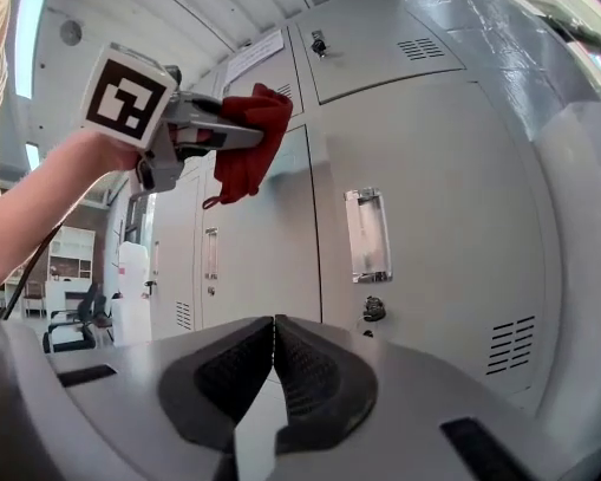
1. I want to know how far the label holder at <365, 234> is from the camera. (Unit: mm) Just the number.
199
2. Please report the distance between the lens and the spot at pixel <372, 181>. (Unit: mm) Just the number.
205
3. What distance separates the spot at pixel <197, 248> from the camera? (Unit: mm) Just the number.
357
4. The spot at pixel <254, 324> and the spot at pixel <242, 127>: which of them is farther from the lens?
spot at pixel <242, 127>
5. Say how much deeper the spot at pixel <178, 181> sits than the spot at pixel <366, 161>. (Unit: mm) Just the number.
218
6. Camera-to-spot at pixel <267, 305> range? (Unit: mm) Just the number.
266
